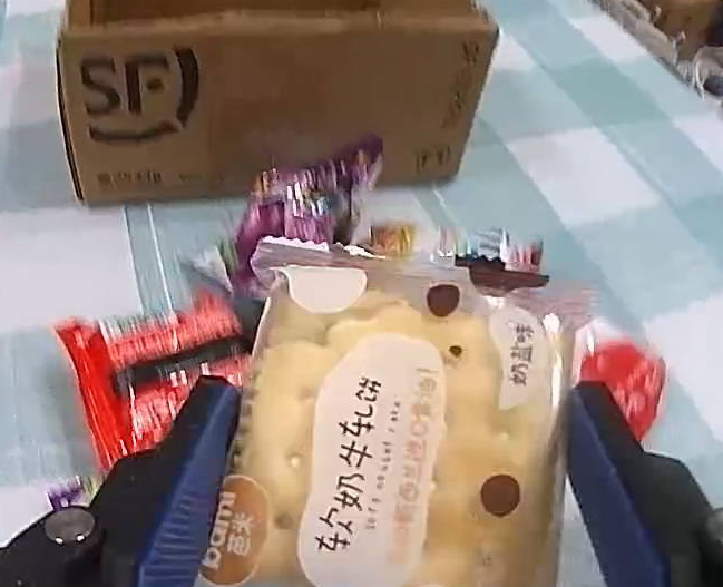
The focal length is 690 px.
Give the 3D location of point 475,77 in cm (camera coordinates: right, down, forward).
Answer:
(5.8, -11.0, 33.6)

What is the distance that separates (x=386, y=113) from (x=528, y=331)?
23.3 cm

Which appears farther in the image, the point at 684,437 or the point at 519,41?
the point at 519,41

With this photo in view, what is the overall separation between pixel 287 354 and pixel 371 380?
0.058 feet

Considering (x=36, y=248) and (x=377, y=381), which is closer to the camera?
(x=377, y=381)

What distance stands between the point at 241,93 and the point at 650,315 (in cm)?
23.8

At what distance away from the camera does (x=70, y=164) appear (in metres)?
0.329

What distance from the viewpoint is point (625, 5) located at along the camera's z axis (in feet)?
4.324

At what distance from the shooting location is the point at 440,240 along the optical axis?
35.8cm

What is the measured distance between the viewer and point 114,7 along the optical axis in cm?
40.0

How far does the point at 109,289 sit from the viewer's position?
312 mm

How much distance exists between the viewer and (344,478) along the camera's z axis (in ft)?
0.389

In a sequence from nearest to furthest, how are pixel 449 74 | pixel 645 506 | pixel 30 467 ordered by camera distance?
1. pixel 645 506
2. pixel 30 467
3. pixel 449 74

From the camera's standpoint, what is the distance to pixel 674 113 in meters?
0.475

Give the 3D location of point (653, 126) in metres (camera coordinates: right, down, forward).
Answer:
(0.213, -0.119, 0.457)

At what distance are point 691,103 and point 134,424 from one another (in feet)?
1.554

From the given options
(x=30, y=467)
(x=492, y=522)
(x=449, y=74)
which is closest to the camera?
(x=492, y=522)

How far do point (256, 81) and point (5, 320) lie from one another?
0.165 metres

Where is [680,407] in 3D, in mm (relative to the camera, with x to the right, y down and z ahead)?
(153, 58, 305)

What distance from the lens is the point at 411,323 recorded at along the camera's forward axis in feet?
0.443

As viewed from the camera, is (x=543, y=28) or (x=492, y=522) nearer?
(x=492, y=522)

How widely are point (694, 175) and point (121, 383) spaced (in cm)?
38.4

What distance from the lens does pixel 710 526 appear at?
0.267 ft
